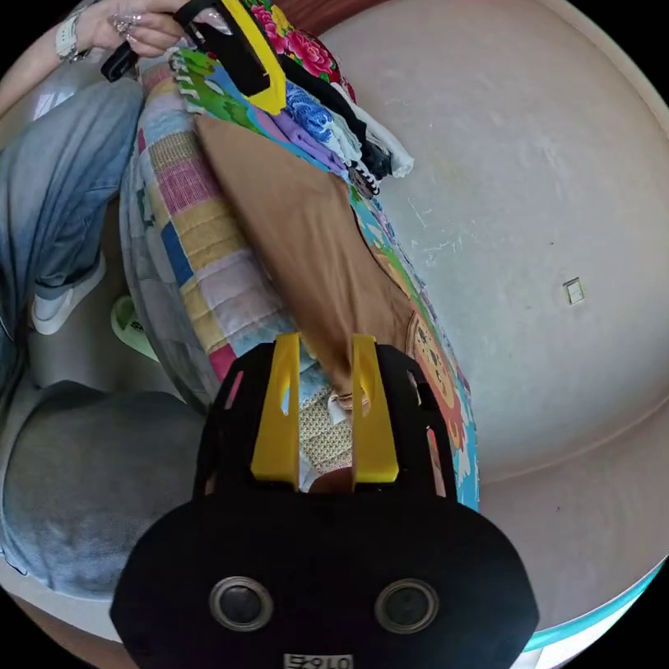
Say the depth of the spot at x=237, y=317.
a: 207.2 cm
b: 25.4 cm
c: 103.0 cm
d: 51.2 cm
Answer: b: 25.4 cm
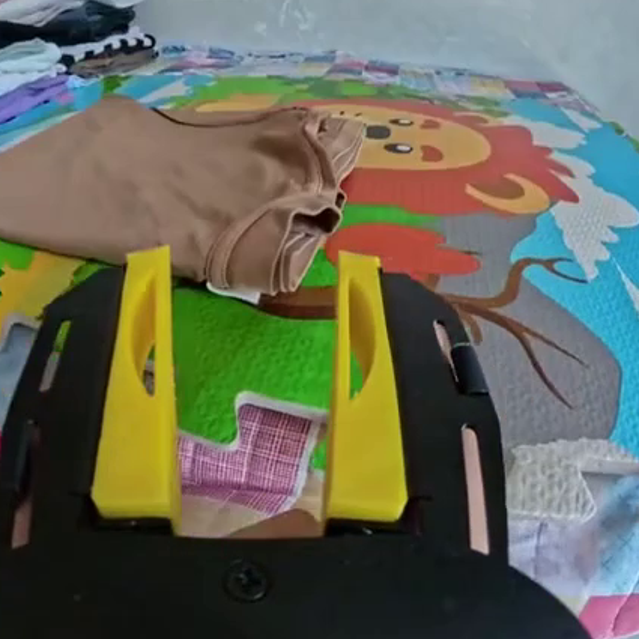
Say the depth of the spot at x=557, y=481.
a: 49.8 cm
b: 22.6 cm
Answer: b: 22.6 cm
